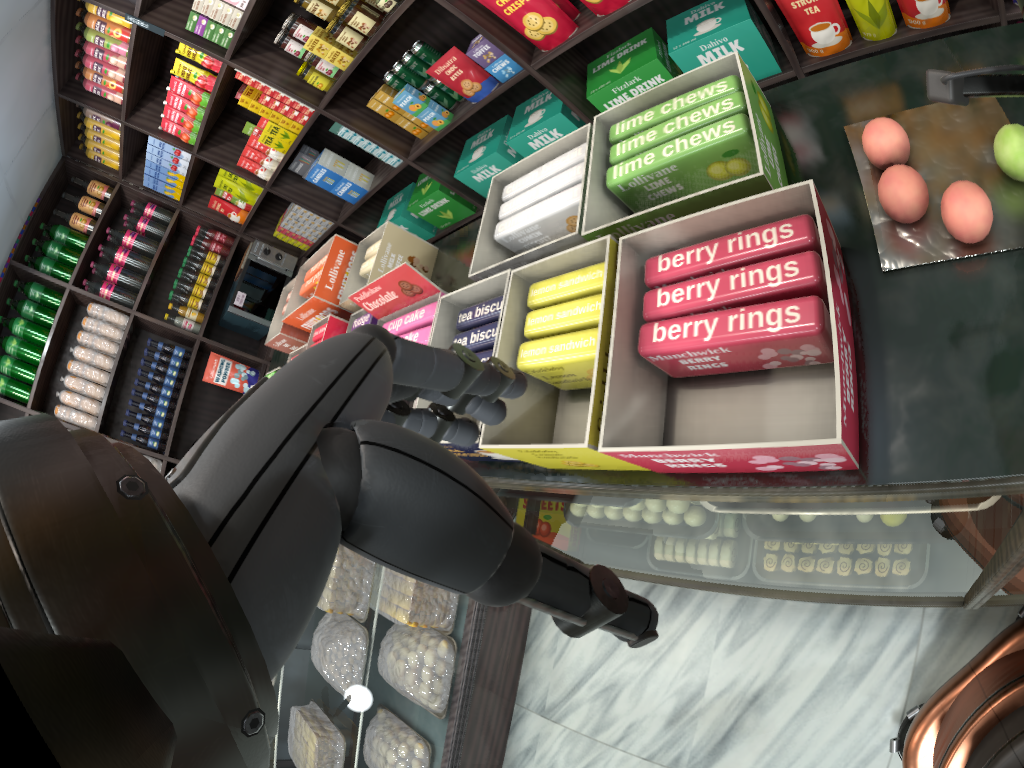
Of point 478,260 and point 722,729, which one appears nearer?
point 478,260

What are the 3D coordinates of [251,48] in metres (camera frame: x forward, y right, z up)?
(1.232, -0.907, 1.168)

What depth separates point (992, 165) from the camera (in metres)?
0.23

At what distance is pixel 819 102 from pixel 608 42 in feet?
4.16

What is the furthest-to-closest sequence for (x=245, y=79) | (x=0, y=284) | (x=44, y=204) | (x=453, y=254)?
(x=44, y=204)
(x=0, y=284)
(x=245, y=79)
(x=453, y=254)

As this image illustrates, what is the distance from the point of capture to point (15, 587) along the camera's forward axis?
24mm

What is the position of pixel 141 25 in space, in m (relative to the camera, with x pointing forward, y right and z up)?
(0.957, -1.237, 1.197)

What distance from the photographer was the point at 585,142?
21.64 inches

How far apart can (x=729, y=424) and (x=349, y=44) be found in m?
1.49

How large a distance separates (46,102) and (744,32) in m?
2.65

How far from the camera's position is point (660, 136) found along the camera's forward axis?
0.44 metres

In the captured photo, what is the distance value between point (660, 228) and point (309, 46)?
142.6 cm

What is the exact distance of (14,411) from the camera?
5.230 feet

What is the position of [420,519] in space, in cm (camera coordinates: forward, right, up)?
(7.8, -1.5, -2.3)

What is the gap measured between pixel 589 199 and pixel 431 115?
125.9 centimetres

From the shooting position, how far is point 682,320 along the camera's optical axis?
1.189 feet

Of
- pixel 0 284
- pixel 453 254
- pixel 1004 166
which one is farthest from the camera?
pixel 0 284

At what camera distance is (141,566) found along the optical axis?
0.113 feet

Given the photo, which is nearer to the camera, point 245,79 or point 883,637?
point 883,637

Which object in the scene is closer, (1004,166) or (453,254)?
(1004,166)

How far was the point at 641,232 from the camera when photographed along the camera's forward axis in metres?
0.39

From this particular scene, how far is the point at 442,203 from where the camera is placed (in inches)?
76.09

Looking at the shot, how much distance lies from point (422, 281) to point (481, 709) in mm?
1649
